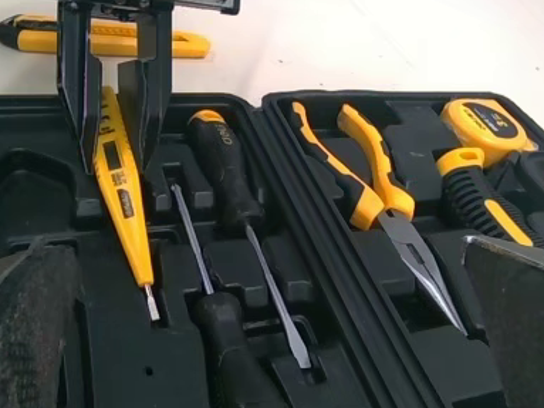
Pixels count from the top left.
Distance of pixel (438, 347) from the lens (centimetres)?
23.1 cm
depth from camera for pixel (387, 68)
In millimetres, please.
468 mm
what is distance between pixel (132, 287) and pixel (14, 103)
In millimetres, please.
126 mm
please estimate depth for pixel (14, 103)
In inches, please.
11.0 in
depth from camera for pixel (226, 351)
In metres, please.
0.210 m
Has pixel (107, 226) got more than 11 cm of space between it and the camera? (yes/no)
Yes
